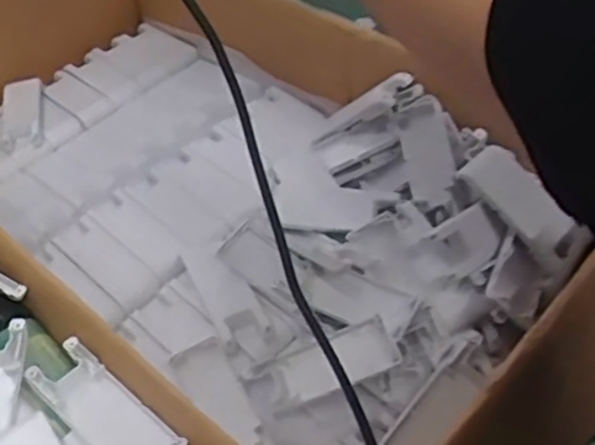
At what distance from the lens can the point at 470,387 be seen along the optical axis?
18.87 inches

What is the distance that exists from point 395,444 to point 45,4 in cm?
55.5

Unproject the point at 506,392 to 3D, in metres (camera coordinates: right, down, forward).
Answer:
(0.110, 0.091, 0.386)

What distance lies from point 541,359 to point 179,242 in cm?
28.6

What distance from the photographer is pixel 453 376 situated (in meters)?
0.48

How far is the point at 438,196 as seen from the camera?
1.761 ft

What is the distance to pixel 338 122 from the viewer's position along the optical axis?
62.3 centimetres

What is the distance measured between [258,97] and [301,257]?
0.741 feet

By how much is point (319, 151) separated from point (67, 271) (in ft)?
0.80

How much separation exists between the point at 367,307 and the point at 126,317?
0.592ft

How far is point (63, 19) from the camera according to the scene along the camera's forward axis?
0.73 metres

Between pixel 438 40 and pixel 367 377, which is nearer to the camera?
pixel 438 40

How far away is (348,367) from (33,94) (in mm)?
441

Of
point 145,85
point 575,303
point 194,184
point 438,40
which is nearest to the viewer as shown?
point 438,40

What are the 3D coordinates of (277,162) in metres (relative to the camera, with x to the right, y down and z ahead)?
(-0.019, -0.051, 0.598)

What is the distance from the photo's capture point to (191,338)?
500mm

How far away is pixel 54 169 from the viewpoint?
0.64m

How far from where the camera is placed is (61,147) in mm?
664

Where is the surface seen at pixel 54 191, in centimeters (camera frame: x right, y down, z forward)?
(-22.2, -2.9, 61.4)

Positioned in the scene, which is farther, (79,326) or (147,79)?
(147,79)

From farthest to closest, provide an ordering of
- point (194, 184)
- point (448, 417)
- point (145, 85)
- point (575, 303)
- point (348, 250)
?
point (145, 85) > point (194, 184) > point (348, 250) > point (448, 417) > point (575, 303)

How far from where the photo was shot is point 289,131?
2.114 ft

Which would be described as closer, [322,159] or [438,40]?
[438,40]
